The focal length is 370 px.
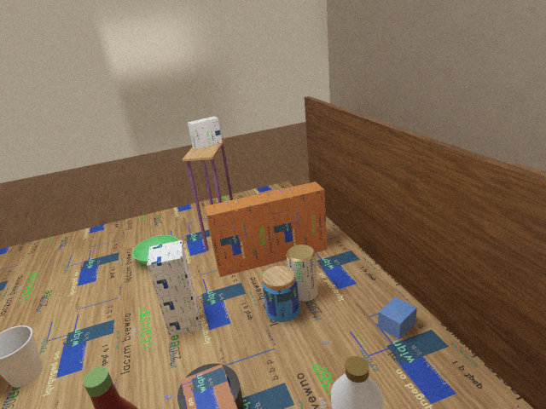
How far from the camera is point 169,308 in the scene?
30.68 inches

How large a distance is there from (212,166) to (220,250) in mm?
225

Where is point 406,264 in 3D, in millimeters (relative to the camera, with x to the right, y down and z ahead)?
(364, 164, 1025)

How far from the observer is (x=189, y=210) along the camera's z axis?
53.75 inches

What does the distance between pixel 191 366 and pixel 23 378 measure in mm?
336

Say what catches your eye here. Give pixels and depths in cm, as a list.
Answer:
- box (266, 227): 96.4 cm
- can (304, 270): 82.6 cm
- cup (18, 362): 69.8 cm
- jar (281, 293): 77.7 cm

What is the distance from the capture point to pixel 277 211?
3.134ft

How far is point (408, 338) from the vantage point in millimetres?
749

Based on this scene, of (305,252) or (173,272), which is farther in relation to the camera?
(305,252)

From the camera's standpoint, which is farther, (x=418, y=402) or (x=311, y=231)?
(x=311, y=231)

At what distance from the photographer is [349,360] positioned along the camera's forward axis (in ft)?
1.59

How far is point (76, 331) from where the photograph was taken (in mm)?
855

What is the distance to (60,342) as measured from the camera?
82.5 cm

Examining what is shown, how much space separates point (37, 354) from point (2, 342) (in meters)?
0.07

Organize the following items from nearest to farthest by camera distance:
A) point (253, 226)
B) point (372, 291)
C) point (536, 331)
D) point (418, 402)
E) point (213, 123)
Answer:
point (418, 402) < point (536, 331) < point (372, 291) < point (253, 226) < point (213, 123)

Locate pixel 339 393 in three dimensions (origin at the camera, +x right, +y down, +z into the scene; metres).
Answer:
(0.088, 0.249, 0.490)

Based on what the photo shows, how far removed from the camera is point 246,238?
96.0 centimetres

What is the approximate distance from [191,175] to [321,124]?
552 millimetres
